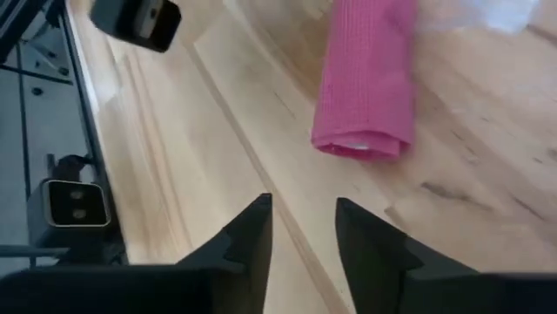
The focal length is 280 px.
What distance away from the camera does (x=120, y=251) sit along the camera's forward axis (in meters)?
0.230

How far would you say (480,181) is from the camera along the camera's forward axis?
127mm

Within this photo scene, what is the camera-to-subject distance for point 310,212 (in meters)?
0.162

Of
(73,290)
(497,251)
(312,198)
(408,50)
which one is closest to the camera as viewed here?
(73,290)

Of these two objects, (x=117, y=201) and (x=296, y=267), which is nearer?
(x=296, y=267)

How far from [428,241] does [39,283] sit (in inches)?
5.56

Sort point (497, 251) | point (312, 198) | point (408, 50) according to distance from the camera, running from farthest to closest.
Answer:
point (312, 198), point (408, 50), point (497, 251)

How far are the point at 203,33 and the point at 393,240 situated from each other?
0.776ft

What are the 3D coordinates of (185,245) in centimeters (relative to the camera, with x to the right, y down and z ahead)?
(-6.7, 6.2, 20.0)

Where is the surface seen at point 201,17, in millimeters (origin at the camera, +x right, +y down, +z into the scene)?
(-70, -125, 251)

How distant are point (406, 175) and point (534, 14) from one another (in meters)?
0.095

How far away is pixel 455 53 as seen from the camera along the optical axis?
0.145 m

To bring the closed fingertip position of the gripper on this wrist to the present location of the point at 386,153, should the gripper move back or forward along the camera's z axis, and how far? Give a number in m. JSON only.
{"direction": "forward", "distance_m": 0.022}

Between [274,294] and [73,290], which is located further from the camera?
[274,294]

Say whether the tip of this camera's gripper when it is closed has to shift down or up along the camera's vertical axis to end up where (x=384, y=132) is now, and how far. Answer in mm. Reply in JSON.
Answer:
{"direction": "up", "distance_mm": 30}

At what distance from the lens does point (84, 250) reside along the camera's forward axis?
0.736 ft

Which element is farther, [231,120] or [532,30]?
[231,120]

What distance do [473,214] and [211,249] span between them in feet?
0.394

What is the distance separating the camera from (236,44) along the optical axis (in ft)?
0.730

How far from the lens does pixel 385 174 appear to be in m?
0.148

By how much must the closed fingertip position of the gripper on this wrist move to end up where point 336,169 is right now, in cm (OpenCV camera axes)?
(2.2, -1.2, 5.2)

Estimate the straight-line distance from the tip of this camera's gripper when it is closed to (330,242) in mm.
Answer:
54

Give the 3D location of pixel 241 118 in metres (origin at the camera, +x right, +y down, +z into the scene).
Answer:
(-0.028, -0.028, 0.203)

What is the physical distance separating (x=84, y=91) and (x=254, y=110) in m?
0.245

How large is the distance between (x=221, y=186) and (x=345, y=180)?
0.088 metres

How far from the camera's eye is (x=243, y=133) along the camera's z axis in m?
0.199

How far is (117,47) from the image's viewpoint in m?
0.309
